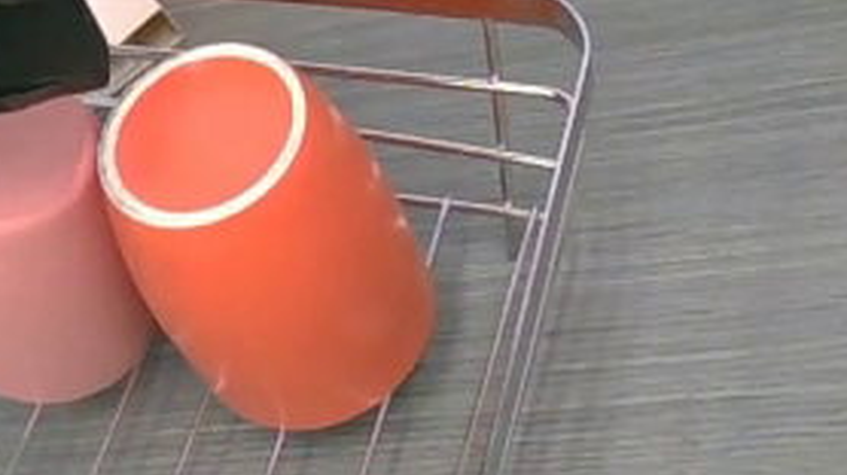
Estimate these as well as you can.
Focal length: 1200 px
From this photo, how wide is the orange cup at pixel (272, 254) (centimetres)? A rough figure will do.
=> Something like 7 cm.
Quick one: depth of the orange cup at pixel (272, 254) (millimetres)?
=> About 306 mm.
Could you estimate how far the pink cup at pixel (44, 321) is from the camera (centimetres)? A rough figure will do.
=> Close to 36 cm.
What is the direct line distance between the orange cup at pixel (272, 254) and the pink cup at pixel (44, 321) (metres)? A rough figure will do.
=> roughly 0.09 m
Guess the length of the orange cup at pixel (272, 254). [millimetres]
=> 118 mm.
